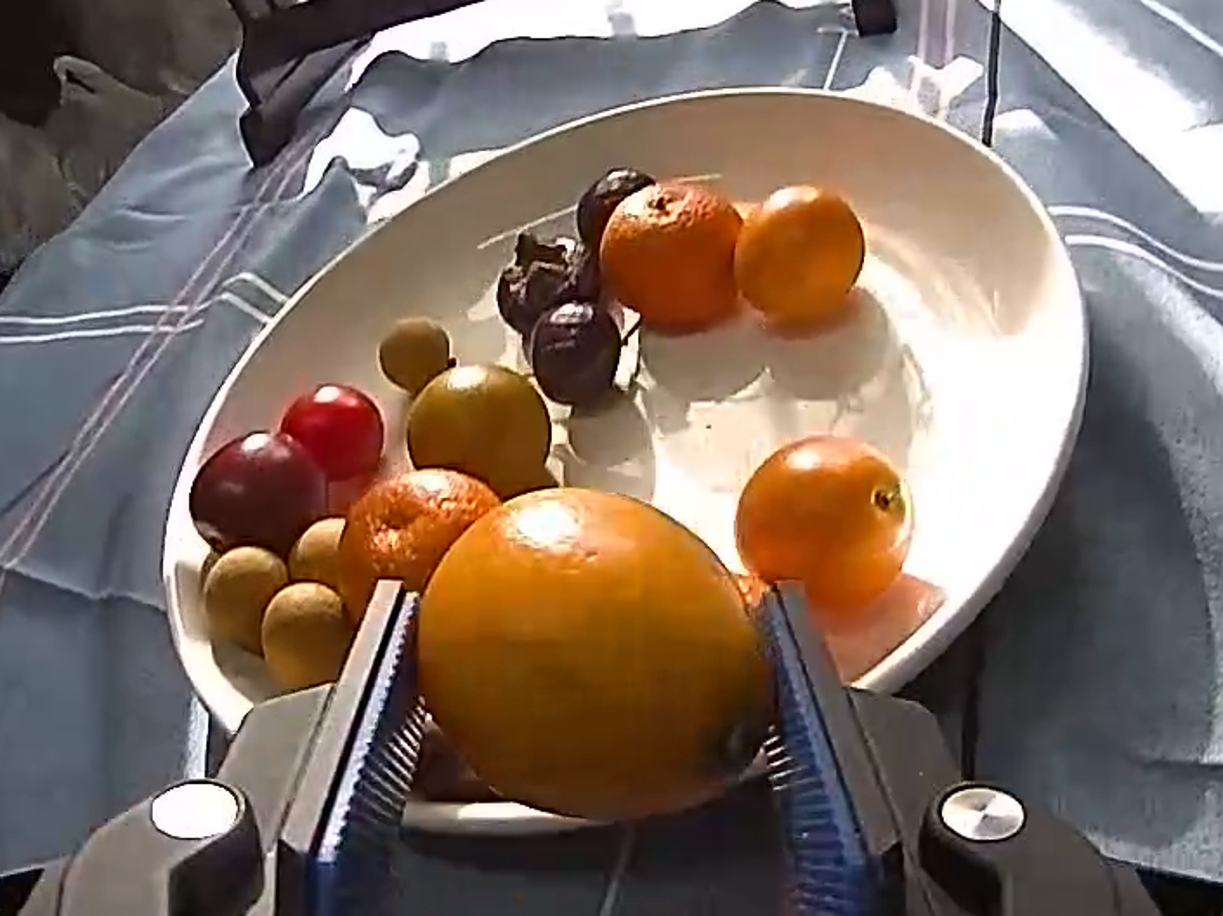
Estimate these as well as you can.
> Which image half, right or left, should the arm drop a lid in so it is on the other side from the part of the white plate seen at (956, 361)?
left
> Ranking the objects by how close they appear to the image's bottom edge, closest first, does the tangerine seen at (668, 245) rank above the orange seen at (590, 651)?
no
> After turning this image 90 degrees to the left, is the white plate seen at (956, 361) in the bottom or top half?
top
